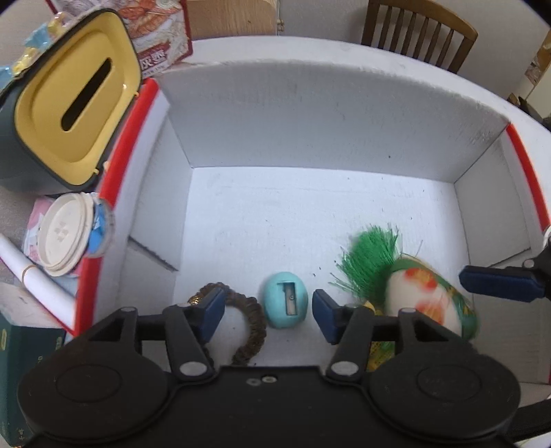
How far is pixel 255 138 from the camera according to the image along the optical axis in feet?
0.648

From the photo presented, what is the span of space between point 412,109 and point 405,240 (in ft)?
0.368

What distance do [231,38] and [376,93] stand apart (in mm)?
317

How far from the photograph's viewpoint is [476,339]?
6.66 inches

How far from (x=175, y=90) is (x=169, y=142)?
0.040 metres

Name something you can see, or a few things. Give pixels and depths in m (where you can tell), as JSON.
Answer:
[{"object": "red snack bag", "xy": [158, 34], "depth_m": 0.235}, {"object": "wooden chair", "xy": [419, 31]}, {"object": "paper roll", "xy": [34, 279]}, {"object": "brown braided bracelet", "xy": [253, 323]}, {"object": "teal egg-shaped pencil sharpener", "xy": [285, 299], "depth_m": 0.173}, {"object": "white-lidded cup", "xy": [67, 234], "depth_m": 0.185}]

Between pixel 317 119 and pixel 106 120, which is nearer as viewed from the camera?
pixel 317 119

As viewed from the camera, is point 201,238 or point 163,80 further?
point 201,238

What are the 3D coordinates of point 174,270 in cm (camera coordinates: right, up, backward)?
(-7.7, -2.7, -19.4)

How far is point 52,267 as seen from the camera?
17.2 centimetres

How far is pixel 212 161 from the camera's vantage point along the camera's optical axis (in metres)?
0.223

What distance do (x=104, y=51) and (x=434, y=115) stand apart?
31.6 cm

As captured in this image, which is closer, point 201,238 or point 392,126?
point 392,126

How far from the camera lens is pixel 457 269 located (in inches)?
7.75

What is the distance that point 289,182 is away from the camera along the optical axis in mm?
226

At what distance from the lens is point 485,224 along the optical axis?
0.176 metres

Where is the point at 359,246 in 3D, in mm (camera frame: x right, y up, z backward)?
(73, -9, -205)

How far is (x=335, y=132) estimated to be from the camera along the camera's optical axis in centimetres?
18.6
